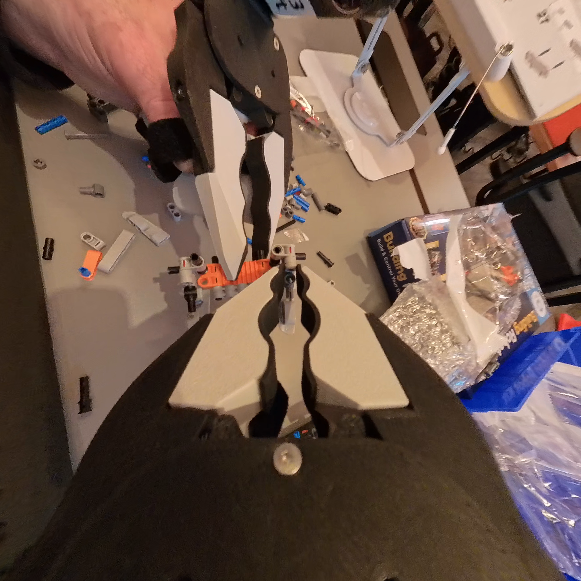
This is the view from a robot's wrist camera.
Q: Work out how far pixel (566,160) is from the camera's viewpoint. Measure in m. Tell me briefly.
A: Around 1.141 m.
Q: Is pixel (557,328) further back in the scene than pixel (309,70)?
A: yes
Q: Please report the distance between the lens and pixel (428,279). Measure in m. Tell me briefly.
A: About 0.267 m.
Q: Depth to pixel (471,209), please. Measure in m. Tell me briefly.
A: 0.391 m, roughly.
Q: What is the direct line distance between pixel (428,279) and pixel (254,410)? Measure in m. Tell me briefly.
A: Roughly 0.258 m.
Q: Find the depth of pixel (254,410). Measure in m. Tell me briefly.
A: Roughly 0.072 m.
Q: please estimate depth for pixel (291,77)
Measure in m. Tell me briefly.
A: It's about 0.342 m away.
